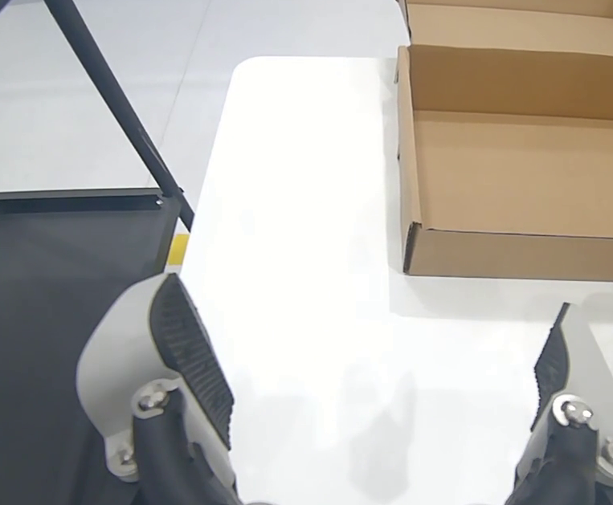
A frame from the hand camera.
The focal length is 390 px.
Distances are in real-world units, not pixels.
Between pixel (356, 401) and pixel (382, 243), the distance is 133mm.
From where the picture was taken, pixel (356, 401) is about 259mm away.
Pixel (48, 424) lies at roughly 436mm from the camera.
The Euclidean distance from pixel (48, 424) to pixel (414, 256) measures 445mm.
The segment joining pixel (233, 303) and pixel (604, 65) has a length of 413mm.
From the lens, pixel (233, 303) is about 307mm away.
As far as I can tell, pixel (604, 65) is 349mm from the camera.
